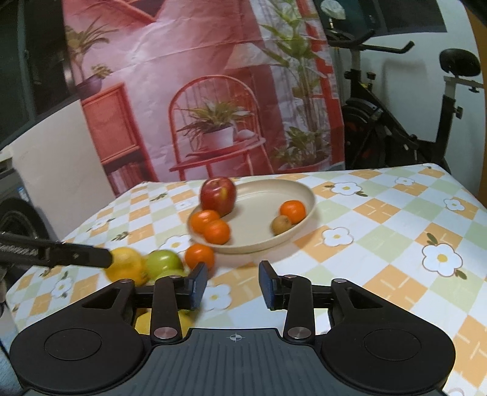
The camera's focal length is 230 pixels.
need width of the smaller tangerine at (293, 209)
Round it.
approx. 3 cm
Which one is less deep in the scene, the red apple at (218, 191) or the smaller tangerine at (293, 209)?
the smaller tangerine
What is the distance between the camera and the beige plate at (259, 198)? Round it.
approx. 40 cm
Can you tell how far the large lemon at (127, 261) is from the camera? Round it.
approx. 25 cm
